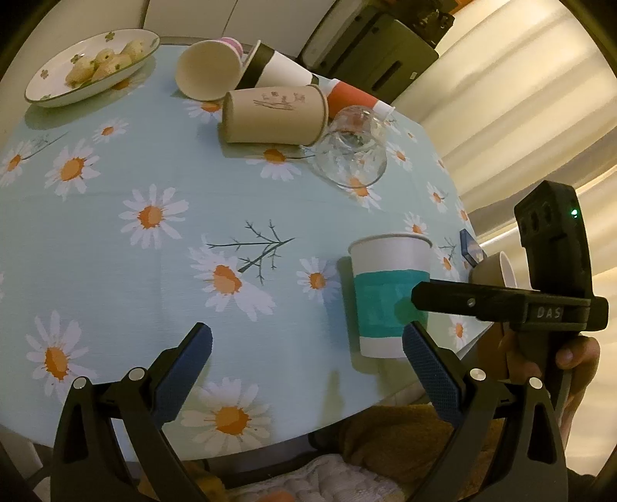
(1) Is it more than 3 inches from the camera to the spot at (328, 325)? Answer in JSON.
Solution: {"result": true}
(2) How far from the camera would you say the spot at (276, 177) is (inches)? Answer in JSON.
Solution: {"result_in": 8.4}
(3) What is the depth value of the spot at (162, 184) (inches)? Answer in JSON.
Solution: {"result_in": 6.2}
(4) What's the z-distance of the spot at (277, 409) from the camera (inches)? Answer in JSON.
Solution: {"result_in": 5.6}
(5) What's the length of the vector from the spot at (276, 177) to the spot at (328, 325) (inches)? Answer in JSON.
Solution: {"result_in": 5.6}
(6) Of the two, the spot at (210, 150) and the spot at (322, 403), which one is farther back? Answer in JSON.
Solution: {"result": "spot at (210, 150)"}
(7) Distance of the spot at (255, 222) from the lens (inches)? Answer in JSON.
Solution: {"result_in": 7.4}
